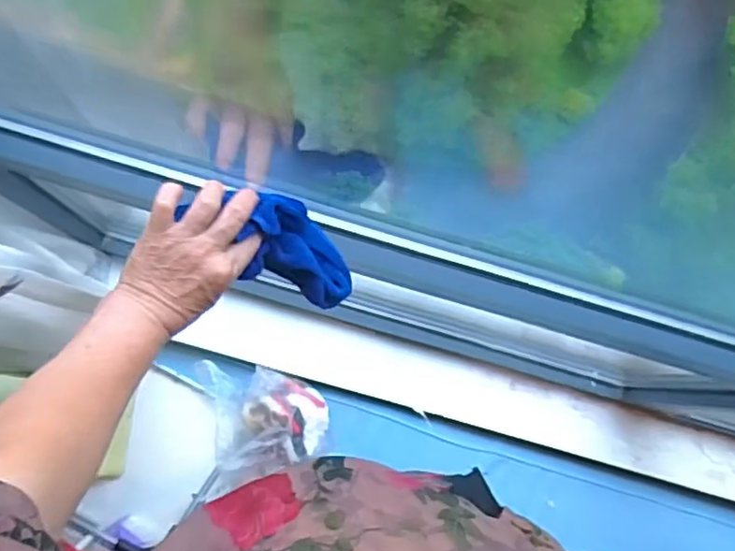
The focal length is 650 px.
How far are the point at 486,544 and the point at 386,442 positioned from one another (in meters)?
0.88

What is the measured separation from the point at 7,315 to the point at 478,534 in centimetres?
48.0

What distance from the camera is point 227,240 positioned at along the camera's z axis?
51.1 centimetres

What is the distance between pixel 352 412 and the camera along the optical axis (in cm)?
115.9

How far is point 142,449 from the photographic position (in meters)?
1.16

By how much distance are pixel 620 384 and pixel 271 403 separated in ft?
2.04

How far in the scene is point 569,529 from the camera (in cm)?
121.1

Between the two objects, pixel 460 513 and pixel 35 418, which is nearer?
pixel 460 513

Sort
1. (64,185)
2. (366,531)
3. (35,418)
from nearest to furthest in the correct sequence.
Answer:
(366,531)
(35,418)
(64,185)

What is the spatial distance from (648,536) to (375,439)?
0.56 metres

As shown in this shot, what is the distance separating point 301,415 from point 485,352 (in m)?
0.37

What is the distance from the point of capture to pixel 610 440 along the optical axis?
1199mm

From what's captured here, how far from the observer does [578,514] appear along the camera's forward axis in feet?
3.97

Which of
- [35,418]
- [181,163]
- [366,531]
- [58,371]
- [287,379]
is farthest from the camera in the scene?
[287,379]

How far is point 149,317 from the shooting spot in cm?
50.1

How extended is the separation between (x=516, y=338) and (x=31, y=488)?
0.99m

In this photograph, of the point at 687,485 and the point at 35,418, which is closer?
the point at 35,418

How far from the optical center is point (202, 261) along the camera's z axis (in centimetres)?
50.3

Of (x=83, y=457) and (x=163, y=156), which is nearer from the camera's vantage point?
(x=83, y=457)

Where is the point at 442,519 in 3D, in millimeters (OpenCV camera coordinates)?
(36, 116, 309)

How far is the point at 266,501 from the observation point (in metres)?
0.31

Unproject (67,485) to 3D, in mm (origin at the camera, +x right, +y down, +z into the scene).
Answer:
(-173, 121, 375)

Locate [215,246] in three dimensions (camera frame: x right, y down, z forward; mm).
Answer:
(-118, -23, 506)
